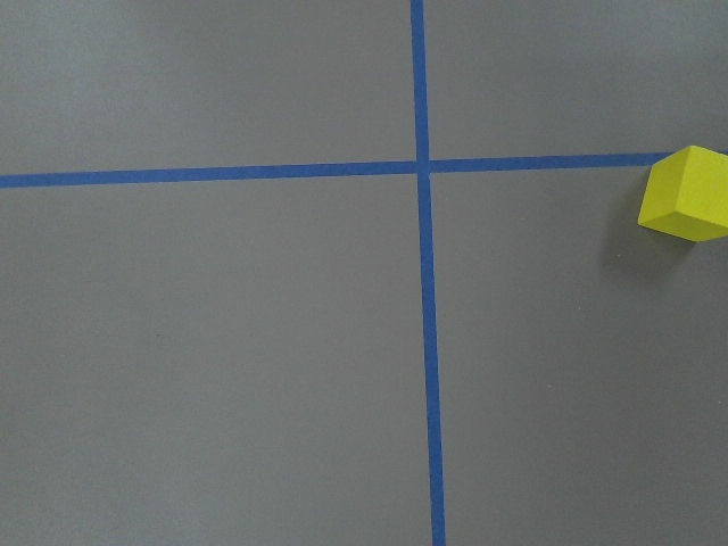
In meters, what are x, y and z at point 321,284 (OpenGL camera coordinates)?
(-0.033, -0.008, -0.408)

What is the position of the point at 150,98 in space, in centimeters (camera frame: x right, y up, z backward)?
(-16.9, 14.0, -41.7)

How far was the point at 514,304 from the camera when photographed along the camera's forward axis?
1.334 ft

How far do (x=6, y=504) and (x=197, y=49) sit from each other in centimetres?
38.2

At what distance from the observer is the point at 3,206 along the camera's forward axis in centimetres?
41.3

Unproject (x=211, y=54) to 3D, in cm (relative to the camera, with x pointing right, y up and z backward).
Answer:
(-12.1, 17.6, -41.9)

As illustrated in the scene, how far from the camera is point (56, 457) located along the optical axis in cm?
40.2

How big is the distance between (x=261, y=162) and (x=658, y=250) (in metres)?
0.316

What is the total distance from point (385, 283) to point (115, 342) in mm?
213

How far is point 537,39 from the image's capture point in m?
0.418

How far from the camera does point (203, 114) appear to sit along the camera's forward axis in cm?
41.6

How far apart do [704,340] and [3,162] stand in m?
0.564

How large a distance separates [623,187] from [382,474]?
0.951 ft

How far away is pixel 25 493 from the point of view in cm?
40.1

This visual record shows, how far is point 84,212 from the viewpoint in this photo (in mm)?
413

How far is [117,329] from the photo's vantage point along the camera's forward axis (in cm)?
40.7

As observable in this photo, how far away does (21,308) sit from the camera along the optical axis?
1.341ft

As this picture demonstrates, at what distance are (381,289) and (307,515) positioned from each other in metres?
0.180
